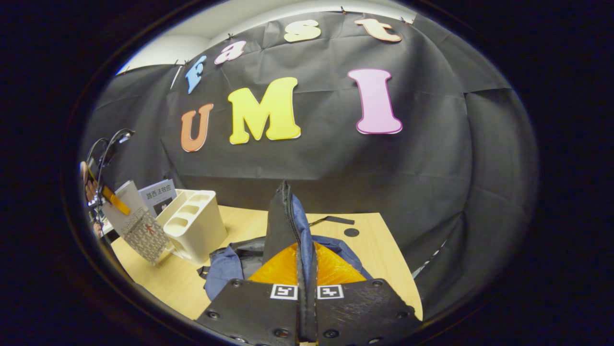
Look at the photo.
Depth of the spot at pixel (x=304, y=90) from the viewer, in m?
0.514
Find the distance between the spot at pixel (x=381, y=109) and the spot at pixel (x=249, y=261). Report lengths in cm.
66.4
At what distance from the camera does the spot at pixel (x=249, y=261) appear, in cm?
35.5
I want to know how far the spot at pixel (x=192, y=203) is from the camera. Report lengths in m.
0.433
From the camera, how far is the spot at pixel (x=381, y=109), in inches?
16.9
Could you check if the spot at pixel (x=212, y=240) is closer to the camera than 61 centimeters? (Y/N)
Y.
